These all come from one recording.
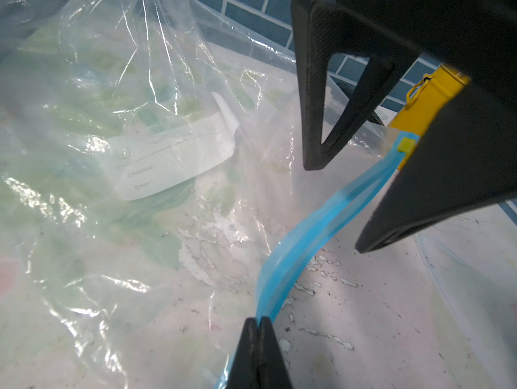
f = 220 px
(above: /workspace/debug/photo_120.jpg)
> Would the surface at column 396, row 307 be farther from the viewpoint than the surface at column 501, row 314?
no
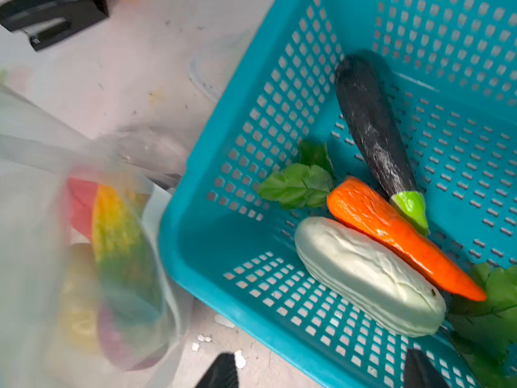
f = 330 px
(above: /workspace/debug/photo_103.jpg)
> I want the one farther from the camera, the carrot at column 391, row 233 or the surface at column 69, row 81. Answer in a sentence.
The surface at column 69, row 81 is further.
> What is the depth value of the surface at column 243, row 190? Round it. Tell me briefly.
Approximately 27 cm.
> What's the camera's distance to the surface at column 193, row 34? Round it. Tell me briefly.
Approximately 38 cm.
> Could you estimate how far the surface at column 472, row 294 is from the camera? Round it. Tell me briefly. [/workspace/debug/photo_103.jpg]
Around 24 cm.
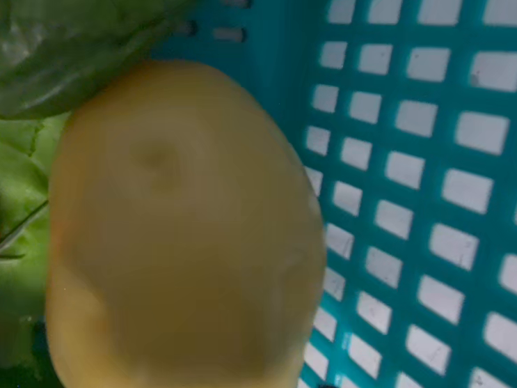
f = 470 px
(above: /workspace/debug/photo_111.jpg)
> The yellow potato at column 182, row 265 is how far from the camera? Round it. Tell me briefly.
Somewhere near 9 cm.
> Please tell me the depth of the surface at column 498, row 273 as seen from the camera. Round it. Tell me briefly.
10 cm from the camera.
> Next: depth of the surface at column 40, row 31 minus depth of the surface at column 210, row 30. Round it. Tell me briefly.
Roughly -5 cm.
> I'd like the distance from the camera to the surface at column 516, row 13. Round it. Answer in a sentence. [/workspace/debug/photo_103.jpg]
The depth is 19 cm.
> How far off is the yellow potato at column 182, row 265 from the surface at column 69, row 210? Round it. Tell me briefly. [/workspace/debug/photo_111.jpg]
Close to 3 cm.
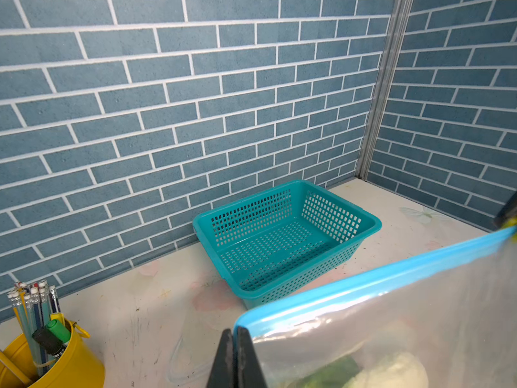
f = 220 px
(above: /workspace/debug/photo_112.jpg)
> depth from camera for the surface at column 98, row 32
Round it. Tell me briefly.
Roughly 35 cm.
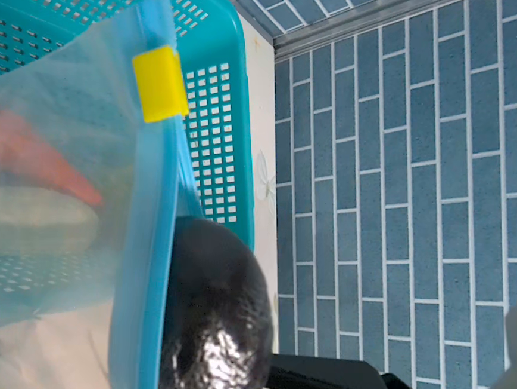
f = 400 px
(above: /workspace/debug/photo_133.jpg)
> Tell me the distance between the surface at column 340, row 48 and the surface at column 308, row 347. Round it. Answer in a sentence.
They're about 54 cm apart.
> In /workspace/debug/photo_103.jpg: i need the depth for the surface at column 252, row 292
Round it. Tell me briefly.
Around 22 cm.
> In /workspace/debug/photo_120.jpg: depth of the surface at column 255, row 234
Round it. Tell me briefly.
Depth: 18 cm.
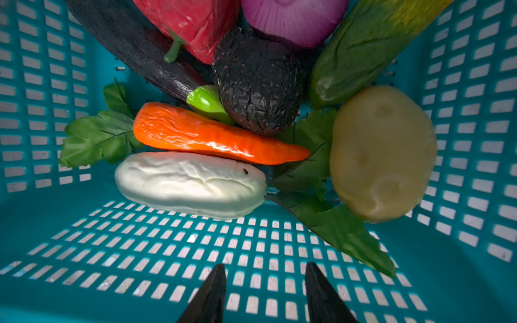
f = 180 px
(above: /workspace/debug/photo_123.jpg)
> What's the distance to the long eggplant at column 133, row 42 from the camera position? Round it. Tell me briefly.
Estimated at 13 cm.
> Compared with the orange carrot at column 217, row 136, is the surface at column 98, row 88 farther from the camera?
yes
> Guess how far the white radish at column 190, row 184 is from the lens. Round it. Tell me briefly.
Approximately 13 cm.
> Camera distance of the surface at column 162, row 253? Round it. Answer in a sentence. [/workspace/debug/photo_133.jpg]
That's 8 cm.
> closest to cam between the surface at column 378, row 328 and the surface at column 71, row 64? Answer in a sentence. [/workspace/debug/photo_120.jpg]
The surface at column 378, row 328 sits closer.
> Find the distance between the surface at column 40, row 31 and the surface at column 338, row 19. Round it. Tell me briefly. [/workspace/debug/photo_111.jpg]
Somewhere around 8 cm.
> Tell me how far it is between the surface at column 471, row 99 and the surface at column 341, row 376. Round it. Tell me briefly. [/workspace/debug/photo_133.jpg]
Straight line: 72 cm.
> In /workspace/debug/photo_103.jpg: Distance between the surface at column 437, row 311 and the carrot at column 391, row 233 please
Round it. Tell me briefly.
Straight line: 6 cm.
